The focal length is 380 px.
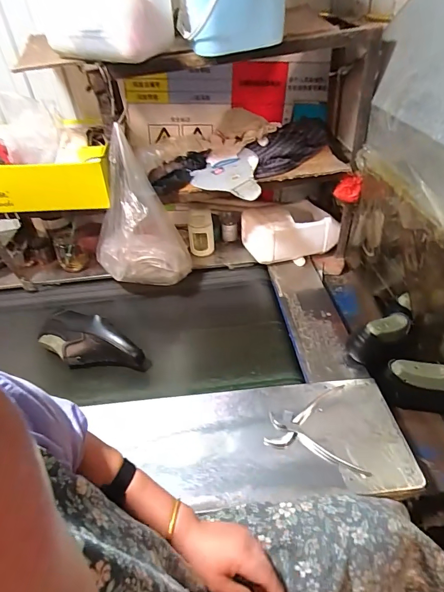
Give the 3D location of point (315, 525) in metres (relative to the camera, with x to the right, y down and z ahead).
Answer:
(0.131, 0.323, 0.541)

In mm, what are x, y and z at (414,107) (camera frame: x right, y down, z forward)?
(373, -367, 746)

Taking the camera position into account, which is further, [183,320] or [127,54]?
[183,320]

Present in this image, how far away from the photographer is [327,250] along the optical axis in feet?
3.817

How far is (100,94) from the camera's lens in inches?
30.31

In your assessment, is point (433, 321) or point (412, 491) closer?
point (412, 491)

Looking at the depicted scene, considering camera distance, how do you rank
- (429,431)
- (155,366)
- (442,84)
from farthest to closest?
(155,366) > (429,431) > (442,84)

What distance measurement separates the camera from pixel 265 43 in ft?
2.375

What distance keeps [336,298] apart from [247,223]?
34.2cm

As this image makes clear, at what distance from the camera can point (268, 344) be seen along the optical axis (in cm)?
90.1

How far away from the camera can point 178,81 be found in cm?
104.0

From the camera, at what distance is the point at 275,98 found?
1.064 metres

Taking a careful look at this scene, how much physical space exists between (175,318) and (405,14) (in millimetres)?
854

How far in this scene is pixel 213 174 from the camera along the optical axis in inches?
38.54

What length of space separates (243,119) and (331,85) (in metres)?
0.262

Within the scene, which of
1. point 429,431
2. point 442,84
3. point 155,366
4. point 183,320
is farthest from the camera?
point 183,320

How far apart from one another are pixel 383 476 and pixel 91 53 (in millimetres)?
921

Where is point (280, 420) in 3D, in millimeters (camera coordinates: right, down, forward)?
(109, 233, 715)

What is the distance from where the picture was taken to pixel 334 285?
3.825 ft

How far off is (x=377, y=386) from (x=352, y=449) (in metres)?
0.159

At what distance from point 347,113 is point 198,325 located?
683mm

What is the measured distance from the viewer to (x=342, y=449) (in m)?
0.672
